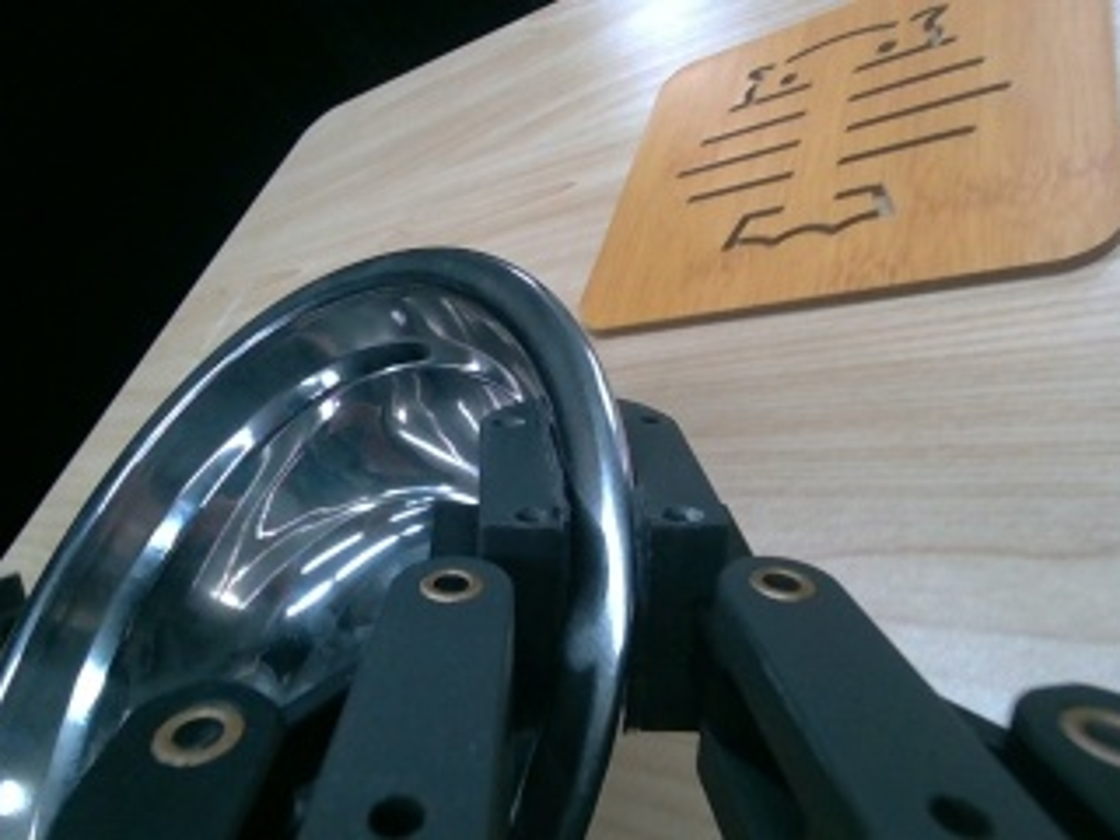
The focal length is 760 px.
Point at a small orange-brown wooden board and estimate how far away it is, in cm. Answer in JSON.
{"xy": [880, 152], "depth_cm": 21.3}
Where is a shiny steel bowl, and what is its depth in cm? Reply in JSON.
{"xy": [257, 516], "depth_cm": 16.6}
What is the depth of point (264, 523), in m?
0.165
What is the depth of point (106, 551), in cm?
16.3
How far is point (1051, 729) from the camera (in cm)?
5.4
